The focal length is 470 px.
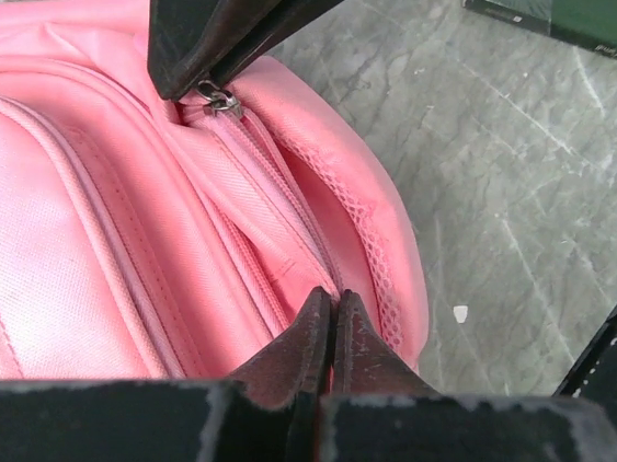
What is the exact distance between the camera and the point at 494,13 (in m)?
0.27

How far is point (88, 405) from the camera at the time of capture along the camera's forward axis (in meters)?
0.04

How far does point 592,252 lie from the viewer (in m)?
0.26

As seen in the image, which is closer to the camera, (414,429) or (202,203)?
(414,429)

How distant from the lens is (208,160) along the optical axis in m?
0.17

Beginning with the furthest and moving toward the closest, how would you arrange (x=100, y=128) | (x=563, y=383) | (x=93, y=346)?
1. (x=563, y=383)
2. (x=100, y=128)
3. (x=93, y=346)

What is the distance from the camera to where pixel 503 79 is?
26.7 centimetres

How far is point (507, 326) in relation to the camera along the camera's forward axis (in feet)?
0.84

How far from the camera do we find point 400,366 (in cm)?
8.5

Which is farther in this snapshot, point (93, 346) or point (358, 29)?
point (358, 29)

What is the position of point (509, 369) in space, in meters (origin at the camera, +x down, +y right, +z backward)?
(0.078, 0.113, -0.253)

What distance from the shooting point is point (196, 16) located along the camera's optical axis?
0.464 feet

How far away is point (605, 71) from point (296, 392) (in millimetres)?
297

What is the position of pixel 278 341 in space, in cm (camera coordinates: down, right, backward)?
(2.3, -0.6, -10.1)

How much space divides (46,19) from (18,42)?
0.055 ft

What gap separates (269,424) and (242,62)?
0.449 feet

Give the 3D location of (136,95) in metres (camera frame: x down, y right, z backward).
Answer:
(-0.052, -0.065, -0.190)

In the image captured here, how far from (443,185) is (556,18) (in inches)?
4.59

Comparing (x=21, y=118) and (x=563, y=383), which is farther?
(x=563, y=383)

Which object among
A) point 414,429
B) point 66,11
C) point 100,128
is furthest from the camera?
point 66,11

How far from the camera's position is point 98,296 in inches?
6.22

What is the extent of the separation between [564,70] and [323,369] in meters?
0.27
